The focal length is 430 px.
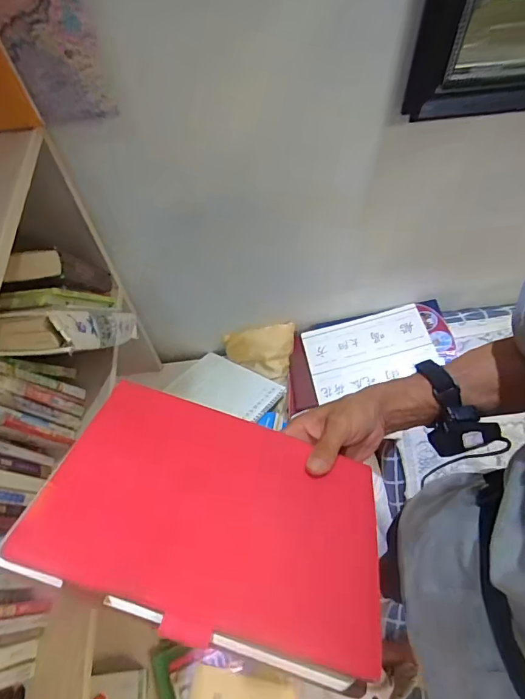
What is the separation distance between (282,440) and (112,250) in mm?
562

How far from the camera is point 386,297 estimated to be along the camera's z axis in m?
1.08

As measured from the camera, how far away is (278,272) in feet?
3.22

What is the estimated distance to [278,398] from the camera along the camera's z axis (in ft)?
3.39

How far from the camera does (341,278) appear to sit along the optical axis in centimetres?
102.0

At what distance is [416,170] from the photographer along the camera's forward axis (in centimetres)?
76.1

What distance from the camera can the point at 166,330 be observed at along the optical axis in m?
1.07

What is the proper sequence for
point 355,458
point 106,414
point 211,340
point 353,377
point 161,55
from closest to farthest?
point 106,414 < point 355,458 < point 161,55 < point 353,377 < point 211,340

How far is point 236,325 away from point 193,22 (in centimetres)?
68.7

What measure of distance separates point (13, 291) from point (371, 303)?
790 mm

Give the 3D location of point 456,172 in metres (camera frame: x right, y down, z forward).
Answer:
(0.345, -0.316, 0.774)

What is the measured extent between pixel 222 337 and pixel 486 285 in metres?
0.67

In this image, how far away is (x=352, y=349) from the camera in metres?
1.07

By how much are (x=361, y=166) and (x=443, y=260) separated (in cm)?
35.5

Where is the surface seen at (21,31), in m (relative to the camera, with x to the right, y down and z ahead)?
(-0.275, -0.363, 0.496)

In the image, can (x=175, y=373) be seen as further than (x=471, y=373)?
Yes

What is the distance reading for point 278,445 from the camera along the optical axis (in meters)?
0.42

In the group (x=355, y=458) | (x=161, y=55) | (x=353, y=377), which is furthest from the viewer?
(x=353, y=377)

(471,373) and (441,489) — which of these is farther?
(441,489)

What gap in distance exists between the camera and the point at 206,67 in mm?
571

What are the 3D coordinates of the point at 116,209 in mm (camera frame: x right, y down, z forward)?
(-254, -244, 757)

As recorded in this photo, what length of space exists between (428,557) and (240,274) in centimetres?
66.9
